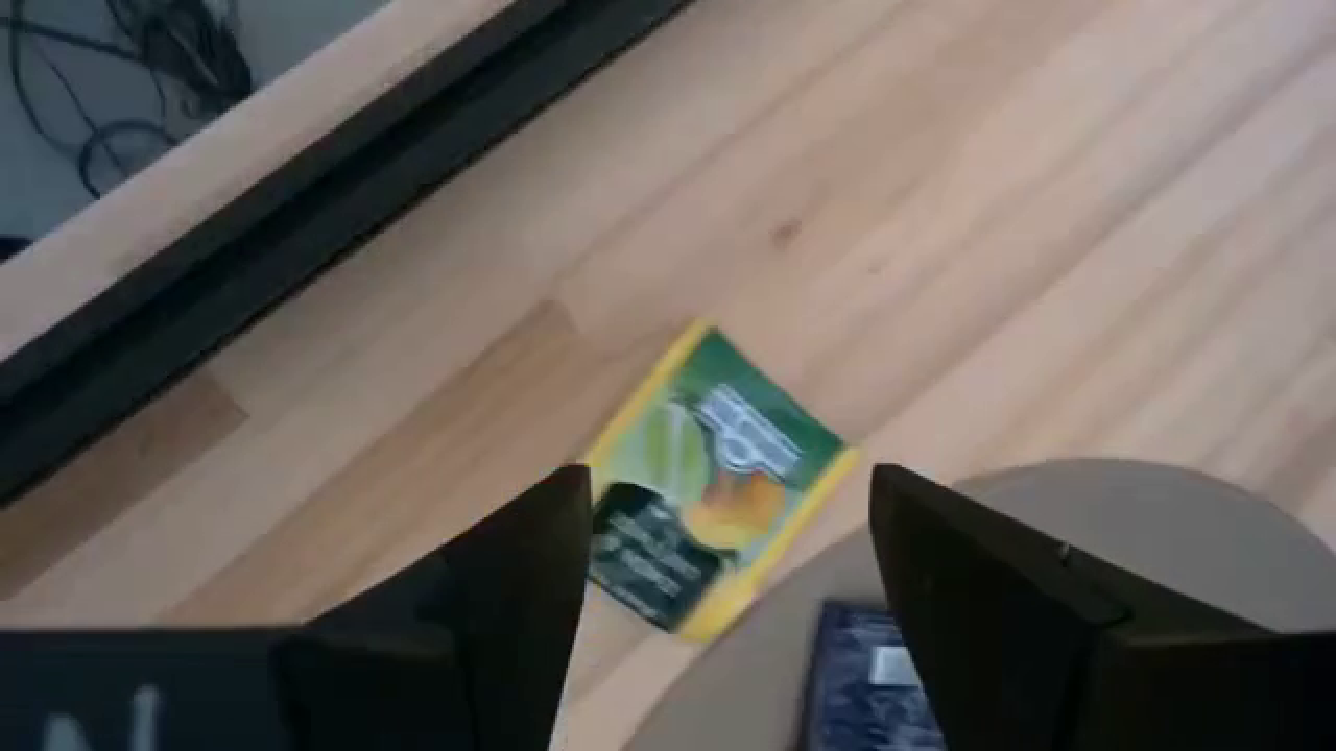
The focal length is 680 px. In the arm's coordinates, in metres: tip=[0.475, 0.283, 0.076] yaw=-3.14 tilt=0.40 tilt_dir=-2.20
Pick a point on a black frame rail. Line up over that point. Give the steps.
Black frame rail: pixel (314, 209)
Going straight down, the gripper lands at: (647, 445)
Error right in the picture ≈ -0.076 m
Error up in the picture ≈ 0.055 m
Picture right, in the arm's axes = (cos(yaw), sin(yaw)) = (cos(-3.14), sin(-3.14)) = (-1.000, -0.002)
Picture up, in the arm's axes = (-sin(yaw), cos(yaw)) = (0.002, -1.000)
Move = error right × picture right + error up × picture up = -0.076 × (-1.000, -0.002) + 0.055 × (0.002, -1.000) = (0.076, -0.055) m
Goal = tip + move = (0.475, 0.283) + (0.076, -0.055) = (0.551, 0.228) m
Length of the move = √(0.076² + (-0.055)²) = 0.094 m
Already lined up (within 0.02 m)? 0.094 ≥ 0.02, so no
